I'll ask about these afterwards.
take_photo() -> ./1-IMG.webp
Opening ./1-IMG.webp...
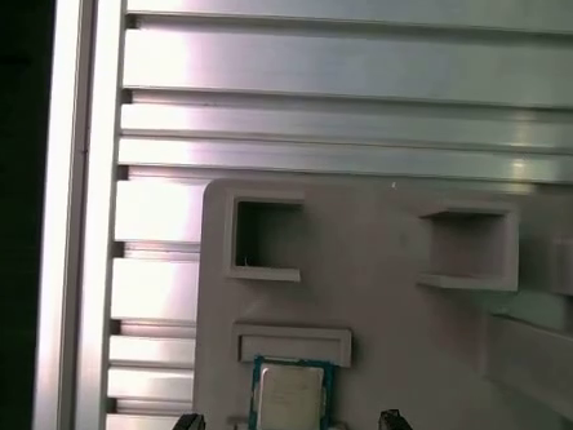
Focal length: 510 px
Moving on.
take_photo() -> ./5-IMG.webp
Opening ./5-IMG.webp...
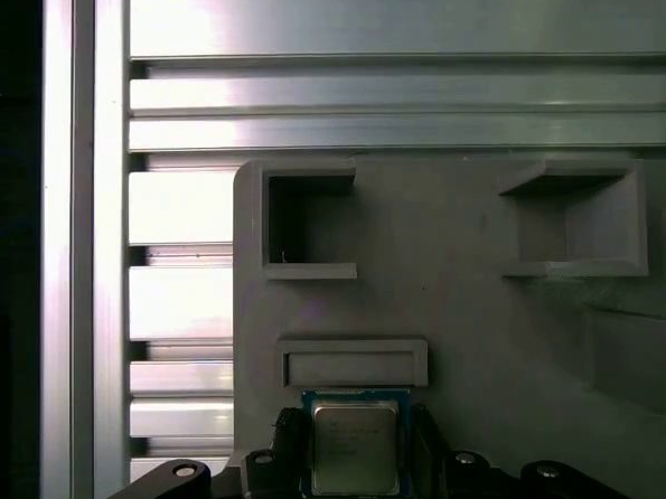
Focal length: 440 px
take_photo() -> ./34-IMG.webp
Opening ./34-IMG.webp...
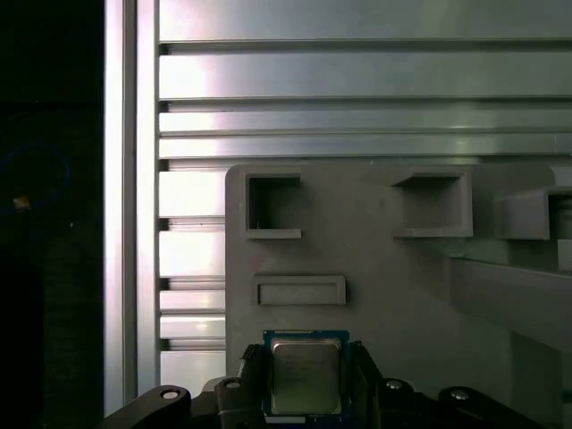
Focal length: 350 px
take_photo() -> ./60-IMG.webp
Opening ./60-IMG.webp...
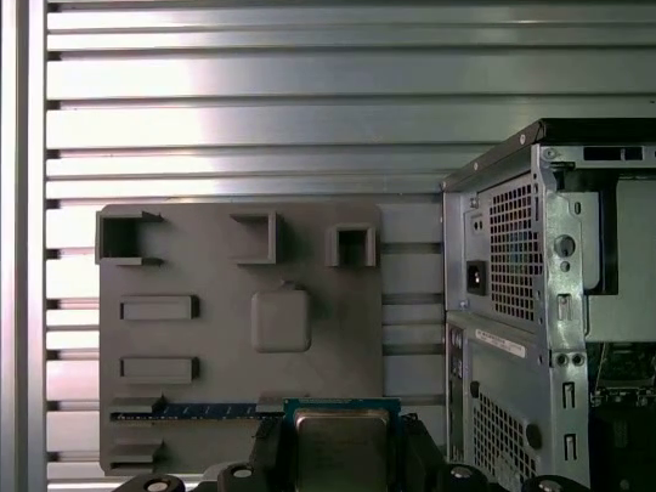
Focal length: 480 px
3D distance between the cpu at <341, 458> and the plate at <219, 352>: 238 mm.
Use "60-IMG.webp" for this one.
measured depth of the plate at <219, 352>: 366 mm.
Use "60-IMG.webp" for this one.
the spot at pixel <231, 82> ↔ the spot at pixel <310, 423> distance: 308 mm.
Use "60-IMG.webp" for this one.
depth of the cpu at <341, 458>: 146 mm.
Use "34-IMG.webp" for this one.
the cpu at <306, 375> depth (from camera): 145 mm.
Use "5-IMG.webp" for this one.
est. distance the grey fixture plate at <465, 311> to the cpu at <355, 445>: 69 mm.
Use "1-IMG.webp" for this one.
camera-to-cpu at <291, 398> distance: 237 mm.
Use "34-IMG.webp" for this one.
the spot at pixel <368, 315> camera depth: 226 mm.
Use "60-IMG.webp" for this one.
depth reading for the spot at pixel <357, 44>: 386 mm.
